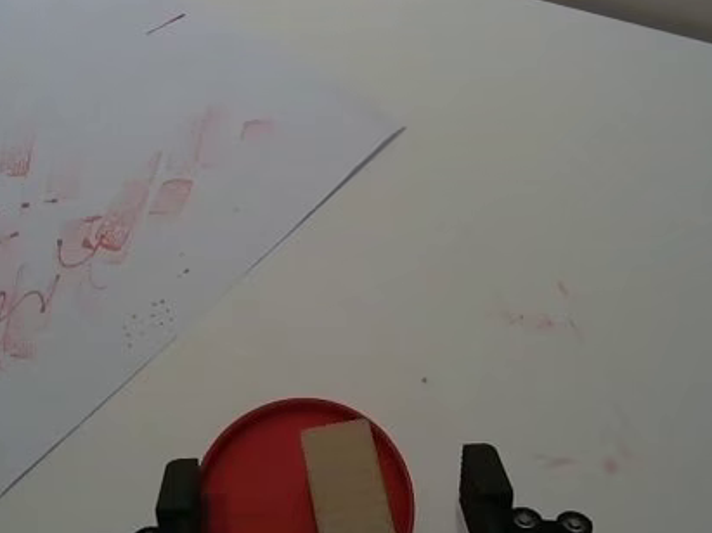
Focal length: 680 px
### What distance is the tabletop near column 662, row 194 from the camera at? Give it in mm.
It's about 276 mm away.

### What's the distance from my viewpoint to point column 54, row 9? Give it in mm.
Its depth is about 332 mm.

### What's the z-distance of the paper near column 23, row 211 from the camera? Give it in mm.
The depth is 264 mm.

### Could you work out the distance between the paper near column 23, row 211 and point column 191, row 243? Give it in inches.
It's about 2.8 in.

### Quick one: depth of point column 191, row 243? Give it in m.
0.258 m or so.

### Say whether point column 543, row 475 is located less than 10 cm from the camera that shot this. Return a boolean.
false

